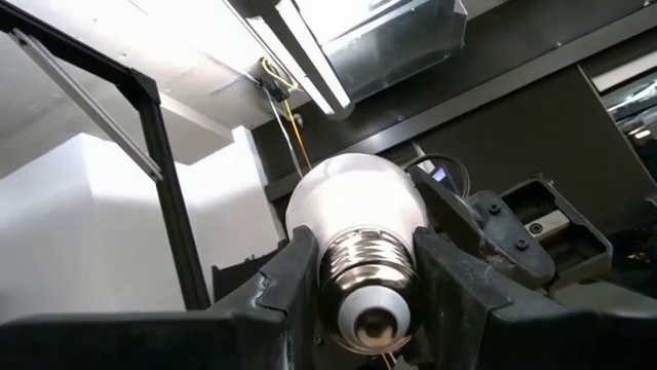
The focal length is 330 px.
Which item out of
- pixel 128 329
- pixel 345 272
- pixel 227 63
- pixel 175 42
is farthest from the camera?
pixel 227 63

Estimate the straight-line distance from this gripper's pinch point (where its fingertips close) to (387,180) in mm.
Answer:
23

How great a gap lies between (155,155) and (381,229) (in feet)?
2.350

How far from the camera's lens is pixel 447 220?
0.172m

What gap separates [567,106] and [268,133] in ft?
8.988

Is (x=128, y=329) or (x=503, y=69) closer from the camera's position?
(x=128, y=329)

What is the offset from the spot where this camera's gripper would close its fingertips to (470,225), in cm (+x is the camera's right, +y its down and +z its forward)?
(5.8, 0.1, 5.6)

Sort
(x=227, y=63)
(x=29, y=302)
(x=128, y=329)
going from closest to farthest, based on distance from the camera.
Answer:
(x=128, y=329) → (x=29, y=302) → (x=227, y=63)

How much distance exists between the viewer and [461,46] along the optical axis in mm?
2713

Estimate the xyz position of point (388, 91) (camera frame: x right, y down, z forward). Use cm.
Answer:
(52.1, -89.1, 313.7)

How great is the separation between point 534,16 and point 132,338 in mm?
3587

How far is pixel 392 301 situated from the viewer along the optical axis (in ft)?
0.257

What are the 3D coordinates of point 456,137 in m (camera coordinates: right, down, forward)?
(1.069, -0.428, 2.887)

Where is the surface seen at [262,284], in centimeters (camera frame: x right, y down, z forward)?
(-1.5, 2.0, 6.9)

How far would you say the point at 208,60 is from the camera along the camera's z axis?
237.6 cm

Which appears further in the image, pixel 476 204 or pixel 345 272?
pixel 476 204

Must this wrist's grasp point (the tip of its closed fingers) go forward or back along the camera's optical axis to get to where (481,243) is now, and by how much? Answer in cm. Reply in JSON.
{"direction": "forward", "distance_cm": 5.2}

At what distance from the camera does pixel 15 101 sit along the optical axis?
5.554 ft

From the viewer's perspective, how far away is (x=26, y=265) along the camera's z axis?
1803 millimetres

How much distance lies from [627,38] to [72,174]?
13.285 feet

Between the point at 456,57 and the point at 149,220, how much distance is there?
2.784 metres

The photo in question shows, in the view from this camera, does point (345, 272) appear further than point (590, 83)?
No

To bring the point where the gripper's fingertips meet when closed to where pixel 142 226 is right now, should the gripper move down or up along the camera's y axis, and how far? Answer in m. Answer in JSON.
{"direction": "down", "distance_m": 0.218}

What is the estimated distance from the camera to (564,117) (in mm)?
2641

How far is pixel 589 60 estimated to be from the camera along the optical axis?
2.665 metres

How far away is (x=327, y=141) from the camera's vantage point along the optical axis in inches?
129.34

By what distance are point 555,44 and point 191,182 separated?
3.485 metres
